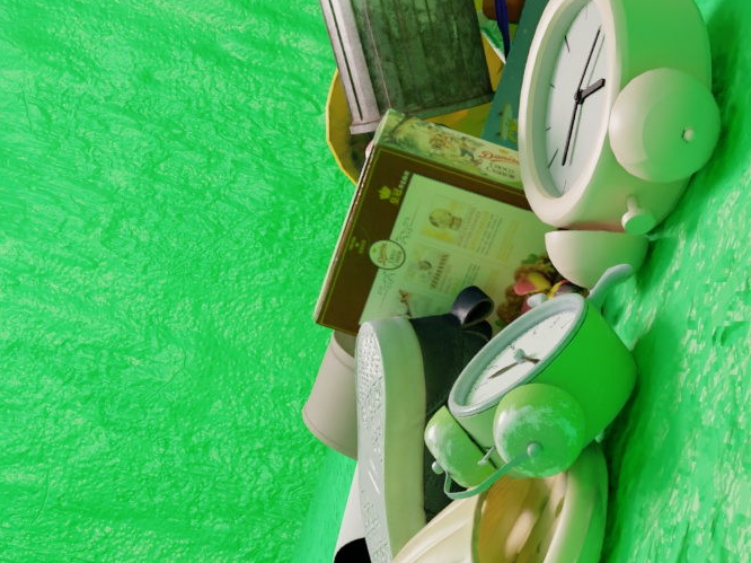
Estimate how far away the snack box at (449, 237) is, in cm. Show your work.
Endpoints: (326, 272), (555, 272)
True size ≈ 13.8 cm
Apparent size = 555 − 326 = 229 px
Focal length ≈ 1030 px
Depth = focal length × true size ÷ apparent size = 1030 × 13.8 ÷ 229 = 62.1 cm
